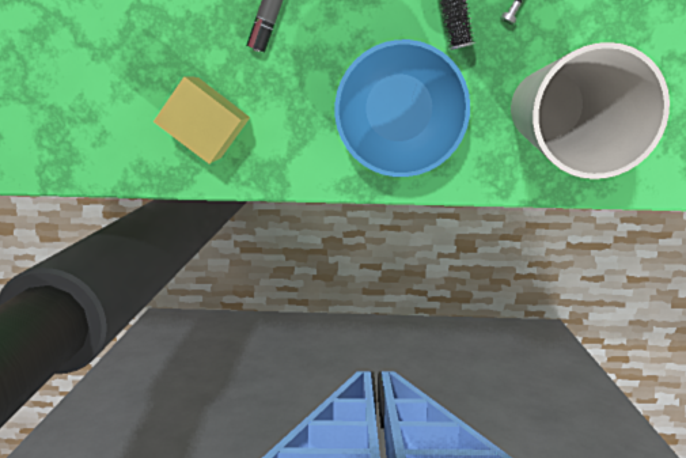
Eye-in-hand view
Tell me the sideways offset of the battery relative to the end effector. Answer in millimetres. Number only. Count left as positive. +64
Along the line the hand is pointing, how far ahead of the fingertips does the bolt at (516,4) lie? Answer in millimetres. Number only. 292
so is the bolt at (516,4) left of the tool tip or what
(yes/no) no
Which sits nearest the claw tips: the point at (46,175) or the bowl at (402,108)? bowl
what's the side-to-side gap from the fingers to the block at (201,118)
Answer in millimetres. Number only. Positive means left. +109
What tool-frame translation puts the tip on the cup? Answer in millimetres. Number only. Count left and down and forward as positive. [-165, -66, +280]
